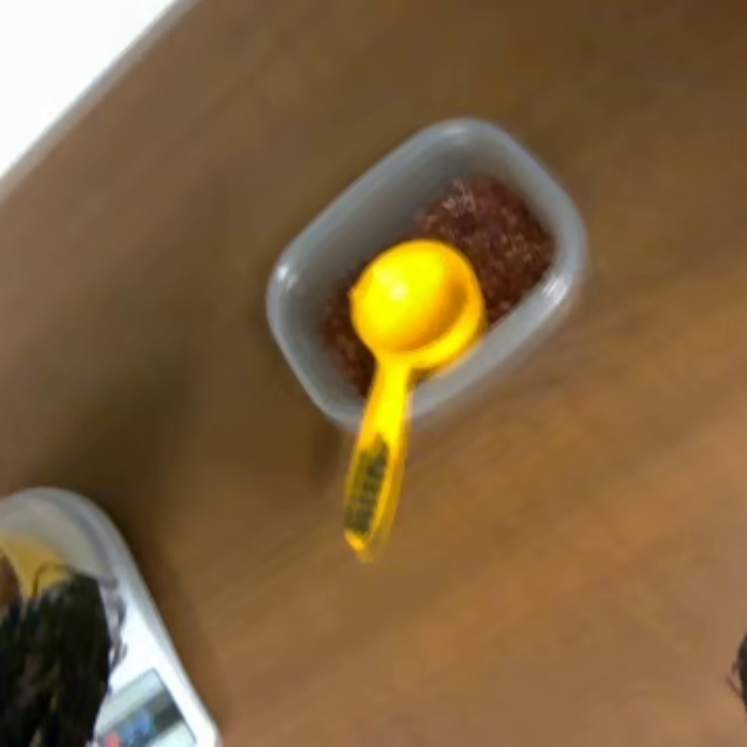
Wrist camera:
Operator: How far would my fingertips travel in a straight line to get to the yellow scoop at [420, 310]? Tell me briefly.
Robot: That's about 265 mm.
Operator: Robot, how far forward along the approach axis is the scale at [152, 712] from your fingertips? Tell me briefly.
Robot: 219 mm ahead.
Operator: You're looking through the wrist camera. How would you move to aim straight at the scale? Use a full sentence.
Robot: 177 mm to the left and 296 mm down should do it.
